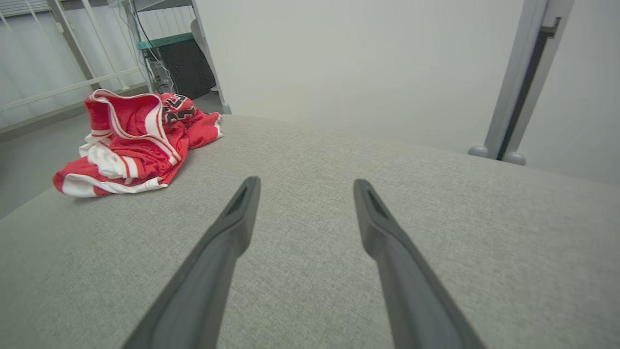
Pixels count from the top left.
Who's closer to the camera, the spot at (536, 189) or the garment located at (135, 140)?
The closer one is the spot at (536, 189).
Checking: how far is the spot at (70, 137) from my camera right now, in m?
Estimated at 1.789 m.
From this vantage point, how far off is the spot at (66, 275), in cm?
It's about 21.4 cm away.
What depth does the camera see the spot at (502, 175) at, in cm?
Looks like 26.6 cm.
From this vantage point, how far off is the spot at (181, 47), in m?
1.946 m.
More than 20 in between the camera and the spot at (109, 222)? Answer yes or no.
no
